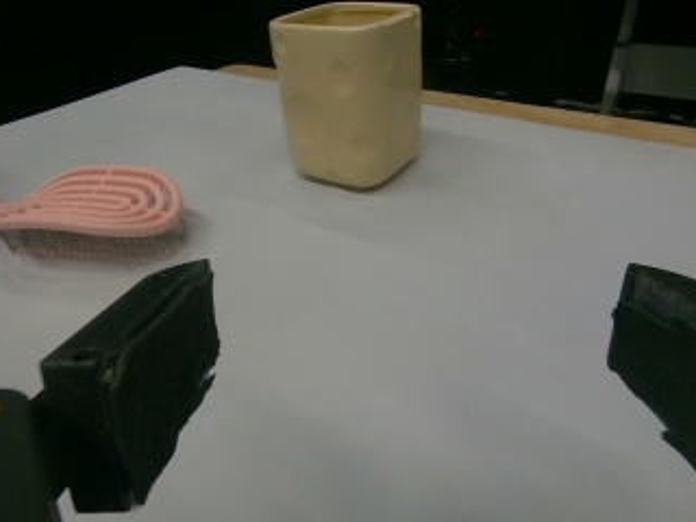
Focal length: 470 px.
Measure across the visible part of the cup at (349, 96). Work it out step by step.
Physical size ≈ 9.8 cm
Opposite edges: (281, 96), (420, 96)
Size in pixels = 420 − 281 = 139 px
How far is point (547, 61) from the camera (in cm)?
160.6
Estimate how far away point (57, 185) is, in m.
0.315
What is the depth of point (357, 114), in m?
0.302
